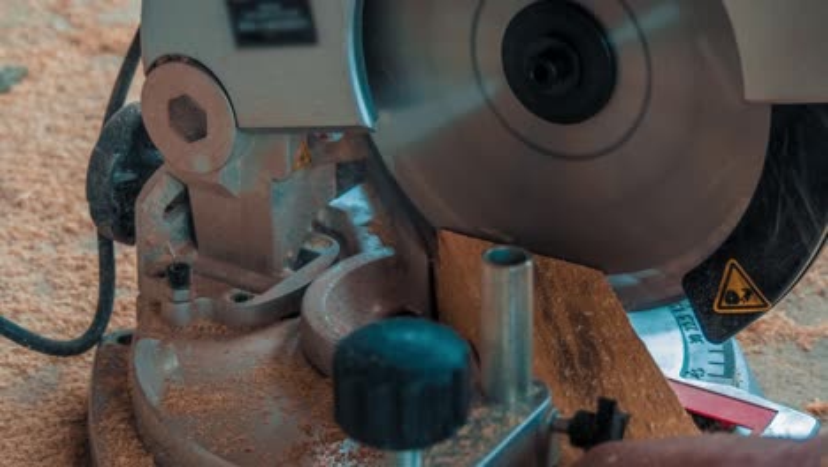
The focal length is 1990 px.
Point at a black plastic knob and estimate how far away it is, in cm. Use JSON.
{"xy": [402, 384], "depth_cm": 80.7}
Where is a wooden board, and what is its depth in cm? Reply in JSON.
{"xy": [570, 338], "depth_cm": 101.4}
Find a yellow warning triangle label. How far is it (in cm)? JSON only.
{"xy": [738, 292], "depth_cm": 99.6}
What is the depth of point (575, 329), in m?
1.017
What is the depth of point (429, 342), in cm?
82.3
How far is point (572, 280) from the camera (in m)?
1.025
